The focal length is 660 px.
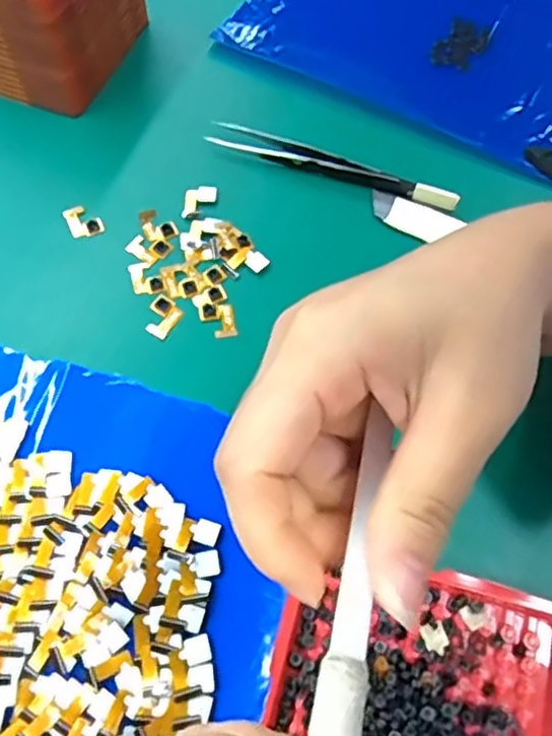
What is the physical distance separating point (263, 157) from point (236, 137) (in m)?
0.019

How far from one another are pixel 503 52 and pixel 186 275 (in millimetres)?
233

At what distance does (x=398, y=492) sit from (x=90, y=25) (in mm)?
279

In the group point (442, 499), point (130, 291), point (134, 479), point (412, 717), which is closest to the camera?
point (442, 499)

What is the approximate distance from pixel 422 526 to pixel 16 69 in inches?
11.69

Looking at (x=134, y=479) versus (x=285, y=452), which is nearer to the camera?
(x=285, y=452)

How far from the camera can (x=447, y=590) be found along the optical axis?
24.6 cm

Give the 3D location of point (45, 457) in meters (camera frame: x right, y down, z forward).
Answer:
(-0.091, 0.034, 0.267)

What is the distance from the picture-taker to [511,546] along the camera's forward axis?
0.856 feet

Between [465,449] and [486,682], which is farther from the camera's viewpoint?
[486,682]

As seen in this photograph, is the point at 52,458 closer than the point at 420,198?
Yes

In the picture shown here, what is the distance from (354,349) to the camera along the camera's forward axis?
0.162 metres

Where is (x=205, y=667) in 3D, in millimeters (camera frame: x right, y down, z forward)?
(-24, 102, 240)

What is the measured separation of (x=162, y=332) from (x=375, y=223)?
11.4 centimetres

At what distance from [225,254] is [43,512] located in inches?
5.25

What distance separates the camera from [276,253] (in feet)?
1.008

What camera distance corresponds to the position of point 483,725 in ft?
0.759

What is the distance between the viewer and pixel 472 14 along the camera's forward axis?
37.0 centimetres

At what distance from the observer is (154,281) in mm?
300

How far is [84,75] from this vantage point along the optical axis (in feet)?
1.066

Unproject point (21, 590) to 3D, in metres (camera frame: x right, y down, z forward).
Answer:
(-0.091, 0.079, 0.249)

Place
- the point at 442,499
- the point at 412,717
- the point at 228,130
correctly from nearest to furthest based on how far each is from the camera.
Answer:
the point at 442,499 < the point at 412,717 < the point at 228,130

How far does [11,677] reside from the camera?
0.238 m
